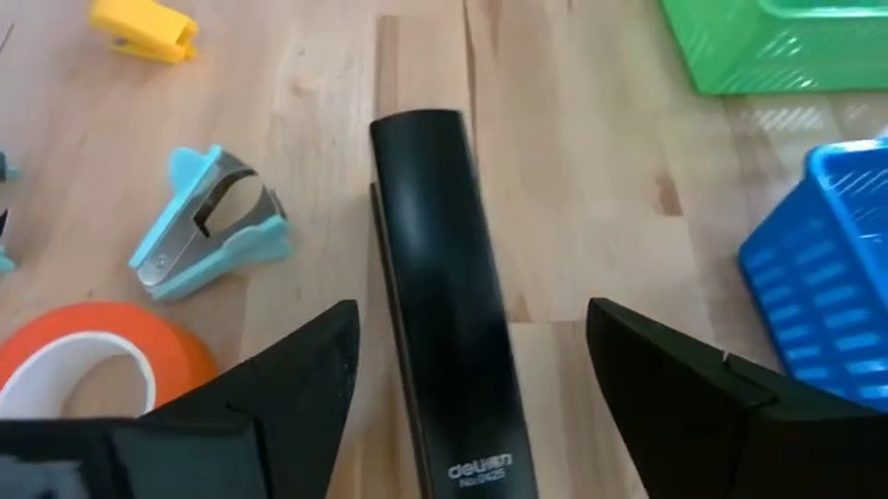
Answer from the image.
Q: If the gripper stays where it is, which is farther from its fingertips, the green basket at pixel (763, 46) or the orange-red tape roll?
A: the green basket
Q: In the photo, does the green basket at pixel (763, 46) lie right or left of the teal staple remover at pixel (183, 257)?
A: right
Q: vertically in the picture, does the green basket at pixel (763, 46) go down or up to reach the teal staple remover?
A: down
